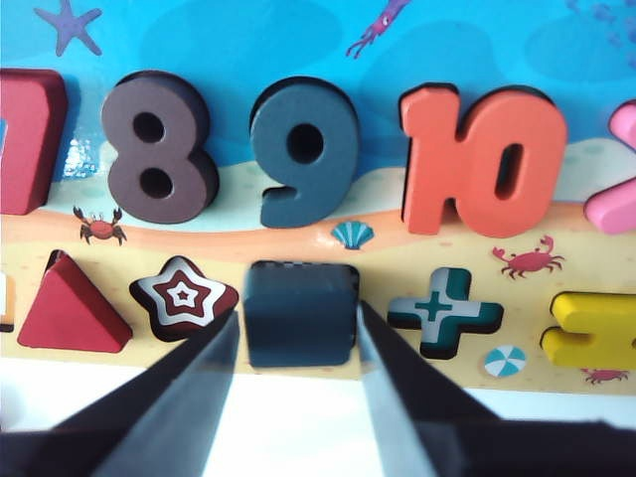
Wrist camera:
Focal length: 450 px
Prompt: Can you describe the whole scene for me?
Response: A puzzle board printed with a beach and sea scene, including crabs, a starfish and a shell, lies on a white surface. Chunky numbers sit along the upper row, with shapes such as a red triangle, a star and a cross below them. Two blurred gripper fingers reach in from the bottom towards a dark blue square block.

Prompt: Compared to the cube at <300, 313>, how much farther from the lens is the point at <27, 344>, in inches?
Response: Approximately 0.8 in.

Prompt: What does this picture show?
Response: It shows a close-up, from above, of a colourful sea-themed puzzle board with number and shape pieces, with two blurry gripper fingers near a dark block.

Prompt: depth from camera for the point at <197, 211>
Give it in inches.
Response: Approximately 4.8 in.

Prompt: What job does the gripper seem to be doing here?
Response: Placing or picking up a puzzle block

